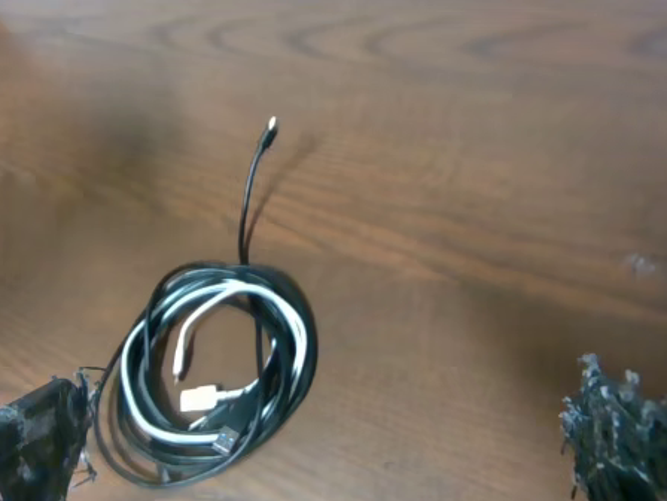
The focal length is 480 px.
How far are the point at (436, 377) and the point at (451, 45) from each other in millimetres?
approximately 323 mm
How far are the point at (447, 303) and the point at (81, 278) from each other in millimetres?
approximately 320 mm
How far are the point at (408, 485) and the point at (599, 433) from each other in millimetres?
approximately 226 mm
